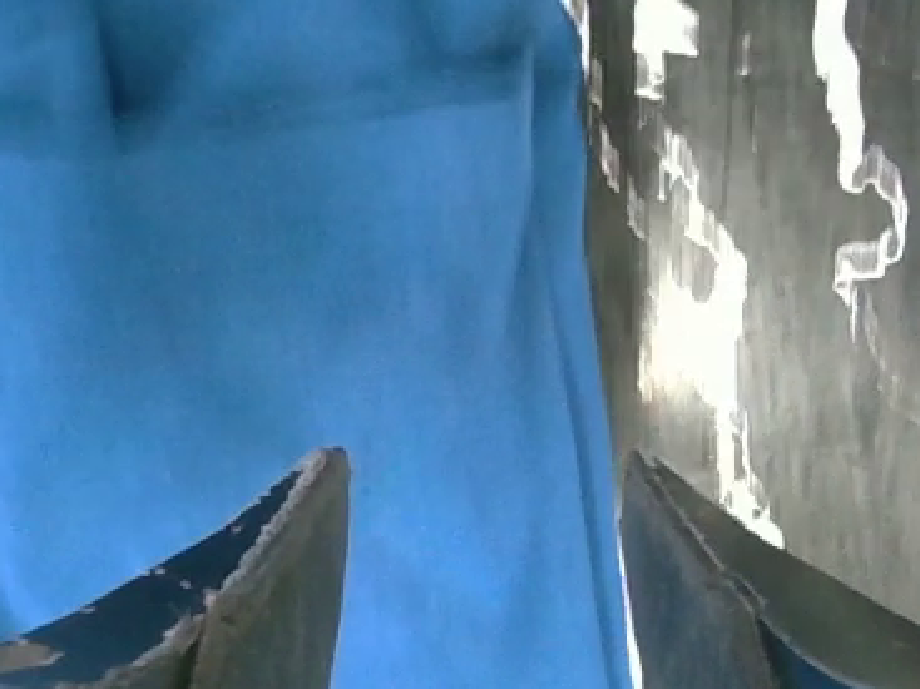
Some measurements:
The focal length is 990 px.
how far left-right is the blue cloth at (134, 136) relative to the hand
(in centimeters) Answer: Around 7.4 cm left.
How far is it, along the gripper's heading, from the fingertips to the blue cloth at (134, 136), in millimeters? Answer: Around 87 mm to go.
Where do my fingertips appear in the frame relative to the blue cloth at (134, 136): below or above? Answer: The fingertips appear below the blue cloth at (134, 136) in the frame.
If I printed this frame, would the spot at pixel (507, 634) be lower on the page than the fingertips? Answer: Yes.
